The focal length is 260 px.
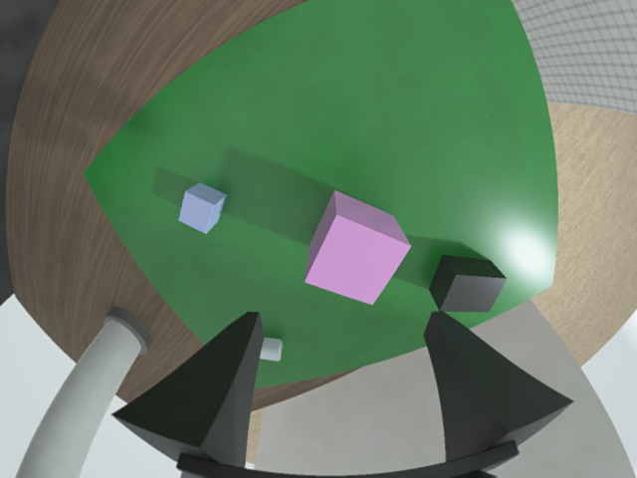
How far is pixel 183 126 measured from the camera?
188mm

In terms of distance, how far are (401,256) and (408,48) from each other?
16.4 cm

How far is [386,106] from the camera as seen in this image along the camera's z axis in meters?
0.178

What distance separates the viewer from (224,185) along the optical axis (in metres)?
0.213

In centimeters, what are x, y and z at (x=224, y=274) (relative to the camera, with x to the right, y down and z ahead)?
(-9.9, 3.7, 25.6)

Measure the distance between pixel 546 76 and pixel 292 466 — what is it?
1241 mm

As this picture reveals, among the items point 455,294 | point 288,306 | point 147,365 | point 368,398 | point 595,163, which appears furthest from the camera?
point 595,163

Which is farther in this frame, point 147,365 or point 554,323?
point 554,323

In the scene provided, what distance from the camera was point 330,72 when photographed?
0.168 metres

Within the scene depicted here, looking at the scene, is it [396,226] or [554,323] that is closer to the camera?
[396,226]

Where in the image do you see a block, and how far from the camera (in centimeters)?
(354, 249), 17.2 centimeters

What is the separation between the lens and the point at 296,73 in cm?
16.9

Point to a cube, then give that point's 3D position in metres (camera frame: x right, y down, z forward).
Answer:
[201,207], at (-0.095, -0.025, 0.192)

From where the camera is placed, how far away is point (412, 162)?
0.649 feet

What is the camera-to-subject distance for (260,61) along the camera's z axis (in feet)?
0.540

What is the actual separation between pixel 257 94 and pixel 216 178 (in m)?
0.081

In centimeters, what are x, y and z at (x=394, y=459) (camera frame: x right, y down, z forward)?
(17.9, 51.8, 42.7)

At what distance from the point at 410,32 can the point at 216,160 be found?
0.195m

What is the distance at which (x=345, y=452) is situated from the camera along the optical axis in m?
0.526

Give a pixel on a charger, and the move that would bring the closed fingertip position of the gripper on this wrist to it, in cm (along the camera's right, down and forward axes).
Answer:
(272, 349), offset (-6.7, 8.9, 16.8)
